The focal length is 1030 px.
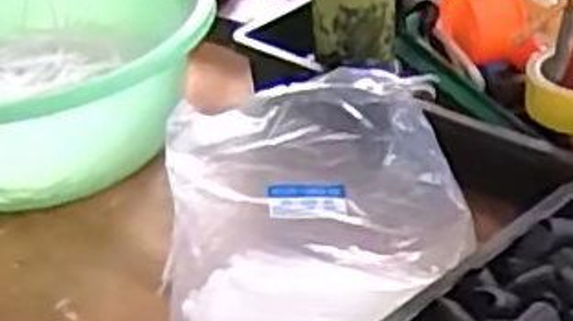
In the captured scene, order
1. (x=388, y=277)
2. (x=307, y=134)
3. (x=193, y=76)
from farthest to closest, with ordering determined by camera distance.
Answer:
(x=193, y=76)
(x=307, y=134)
(x=388, y=277)

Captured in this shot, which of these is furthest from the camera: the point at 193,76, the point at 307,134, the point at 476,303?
the point at 193,76

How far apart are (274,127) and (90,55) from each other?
22.8cm

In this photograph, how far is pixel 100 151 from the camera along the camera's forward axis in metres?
0.745

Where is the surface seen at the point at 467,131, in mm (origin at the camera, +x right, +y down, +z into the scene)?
(127, -21, 723)

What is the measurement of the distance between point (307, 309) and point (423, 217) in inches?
4.21

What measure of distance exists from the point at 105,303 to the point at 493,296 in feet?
0.880

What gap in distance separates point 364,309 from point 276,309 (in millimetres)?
54

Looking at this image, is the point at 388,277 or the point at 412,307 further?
the point at 388,277

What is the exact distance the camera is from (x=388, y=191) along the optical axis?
0.691 meters

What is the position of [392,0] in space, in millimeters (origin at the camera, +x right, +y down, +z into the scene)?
(84, -128, 818)

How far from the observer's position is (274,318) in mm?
624

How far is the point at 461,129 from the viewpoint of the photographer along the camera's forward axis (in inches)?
28.61

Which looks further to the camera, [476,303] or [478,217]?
[478,217]

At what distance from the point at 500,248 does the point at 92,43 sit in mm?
437

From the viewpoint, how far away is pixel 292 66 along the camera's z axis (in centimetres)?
81.9

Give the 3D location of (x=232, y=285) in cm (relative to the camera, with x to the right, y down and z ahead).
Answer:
(-3.4, 7.9, 64.9)

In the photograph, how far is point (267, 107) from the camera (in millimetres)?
750

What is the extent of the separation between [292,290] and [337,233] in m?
0.054

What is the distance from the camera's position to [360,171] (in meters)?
0.696

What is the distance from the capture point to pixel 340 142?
0.703m

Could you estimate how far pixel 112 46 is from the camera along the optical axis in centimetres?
87.5

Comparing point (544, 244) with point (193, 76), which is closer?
point (544, 244)
